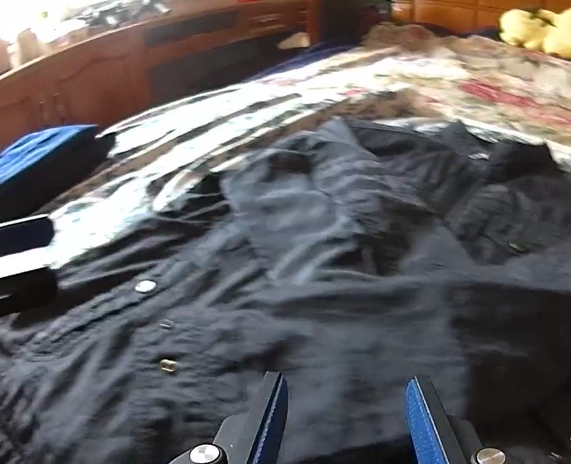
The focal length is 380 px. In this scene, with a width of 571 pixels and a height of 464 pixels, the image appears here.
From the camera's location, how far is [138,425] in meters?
0.183

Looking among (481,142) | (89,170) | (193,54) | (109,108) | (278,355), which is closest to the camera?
(278,355)

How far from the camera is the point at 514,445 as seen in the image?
0.443 feet

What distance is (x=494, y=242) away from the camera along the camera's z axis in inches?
12.57

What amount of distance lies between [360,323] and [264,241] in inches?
6.62

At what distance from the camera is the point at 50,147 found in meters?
0.539

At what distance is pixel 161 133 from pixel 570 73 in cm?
135.0

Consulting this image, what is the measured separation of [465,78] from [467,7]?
2.749ft

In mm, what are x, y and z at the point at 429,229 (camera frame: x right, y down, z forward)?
(132, -4, 334)

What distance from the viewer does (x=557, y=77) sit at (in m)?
1.010

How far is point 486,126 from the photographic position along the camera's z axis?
1.955 ft

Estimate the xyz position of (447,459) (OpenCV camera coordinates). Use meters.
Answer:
(0.035, 0.050, 0.067)

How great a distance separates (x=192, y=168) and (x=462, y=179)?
355 mm

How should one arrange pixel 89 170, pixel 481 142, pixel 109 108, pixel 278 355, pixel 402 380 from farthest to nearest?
pixel 109 108 > pixel 89 170 > pixel 481 142 > pixel 278 355 > pixel 402 380

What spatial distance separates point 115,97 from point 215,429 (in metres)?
1.280

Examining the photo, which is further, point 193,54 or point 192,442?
point 193,54

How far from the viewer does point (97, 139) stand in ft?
1.929

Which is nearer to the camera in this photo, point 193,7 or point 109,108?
point 109,108

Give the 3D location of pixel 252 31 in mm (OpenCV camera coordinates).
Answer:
(-183, -924, 1581)

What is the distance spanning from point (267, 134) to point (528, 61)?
117.4 centimetres

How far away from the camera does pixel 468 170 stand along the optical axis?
0.440m

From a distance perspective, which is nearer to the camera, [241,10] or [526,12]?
[526,12]

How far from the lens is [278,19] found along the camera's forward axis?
1676mm
